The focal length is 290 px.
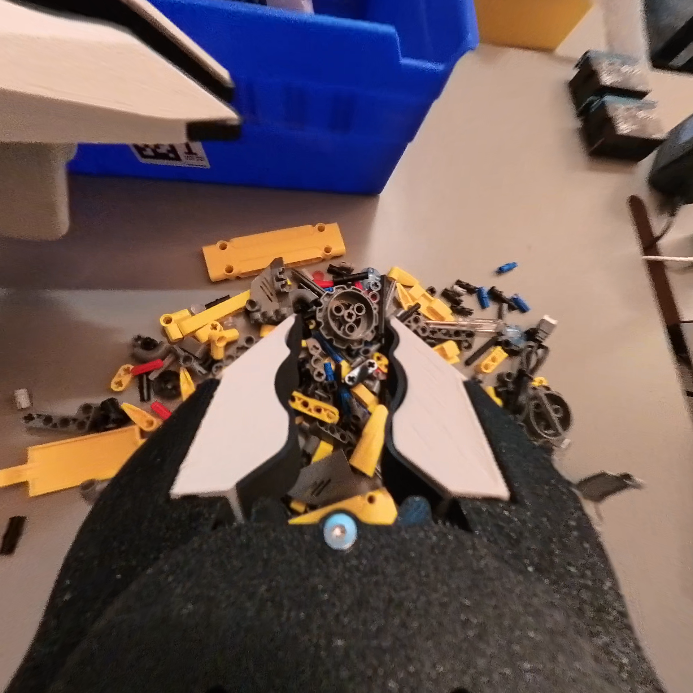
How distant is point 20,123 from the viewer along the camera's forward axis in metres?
0.058

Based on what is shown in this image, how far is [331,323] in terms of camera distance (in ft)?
0.555

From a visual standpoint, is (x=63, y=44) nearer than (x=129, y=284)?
Yes

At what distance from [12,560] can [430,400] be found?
0.215 m

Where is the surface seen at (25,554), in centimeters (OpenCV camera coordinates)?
(-15.8, 10.3, 14.3)

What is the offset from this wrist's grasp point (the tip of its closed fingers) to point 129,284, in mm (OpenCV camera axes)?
(-132, -23, 24)

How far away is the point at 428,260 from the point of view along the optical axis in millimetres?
215

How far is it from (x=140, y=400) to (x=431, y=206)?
9.23 inches

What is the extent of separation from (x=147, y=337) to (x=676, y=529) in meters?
0.368

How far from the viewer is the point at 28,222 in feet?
0.280

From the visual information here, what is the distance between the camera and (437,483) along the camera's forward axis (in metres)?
0.064

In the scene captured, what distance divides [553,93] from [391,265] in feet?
0.817

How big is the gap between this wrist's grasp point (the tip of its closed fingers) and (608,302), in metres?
0.226

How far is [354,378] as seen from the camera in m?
0.173

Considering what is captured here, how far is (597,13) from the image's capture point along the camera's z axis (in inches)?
13.54

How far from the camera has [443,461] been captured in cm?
6.9

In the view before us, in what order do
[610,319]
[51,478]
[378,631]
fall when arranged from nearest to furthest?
1. [378,631]
2. [51,478]
3. [610,319]

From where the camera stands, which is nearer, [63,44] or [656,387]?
[63,44]

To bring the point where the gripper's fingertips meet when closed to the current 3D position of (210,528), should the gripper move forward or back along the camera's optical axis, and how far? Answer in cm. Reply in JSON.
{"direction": "back", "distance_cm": 9.7}

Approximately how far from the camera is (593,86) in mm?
256

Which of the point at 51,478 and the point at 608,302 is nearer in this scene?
the point at 51,478

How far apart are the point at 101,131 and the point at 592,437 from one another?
29.2 centimetres

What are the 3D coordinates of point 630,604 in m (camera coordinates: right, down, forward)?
(0.181, 0.164, 0.185)

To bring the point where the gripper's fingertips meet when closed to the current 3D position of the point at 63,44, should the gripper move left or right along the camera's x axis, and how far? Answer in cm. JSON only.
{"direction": "left", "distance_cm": 5.6}

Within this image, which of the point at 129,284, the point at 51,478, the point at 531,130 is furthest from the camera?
the point at 531,130

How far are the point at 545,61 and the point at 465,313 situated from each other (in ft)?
0.922

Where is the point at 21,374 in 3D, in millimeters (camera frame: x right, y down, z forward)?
(-177, 15, 158)
